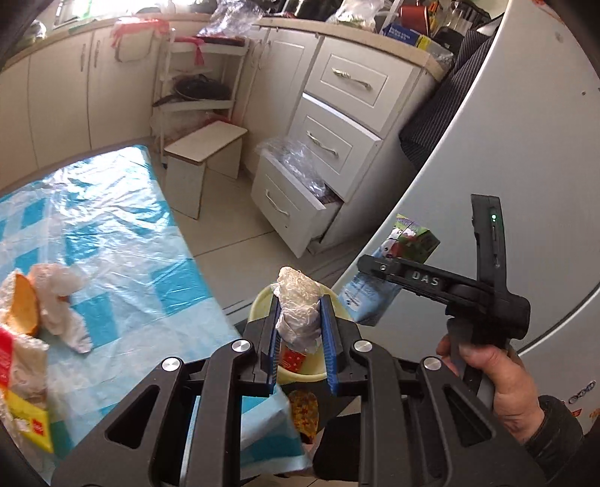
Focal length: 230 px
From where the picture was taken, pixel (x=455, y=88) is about 15 in away.
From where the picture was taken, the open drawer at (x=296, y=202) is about 27 in away.
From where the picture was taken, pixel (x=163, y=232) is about 10 in away.
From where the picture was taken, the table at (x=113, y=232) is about 9 in away.
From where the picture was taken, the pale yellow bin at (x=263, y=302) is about 18 in away.
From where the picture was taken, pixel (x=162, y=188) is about 34 in away.
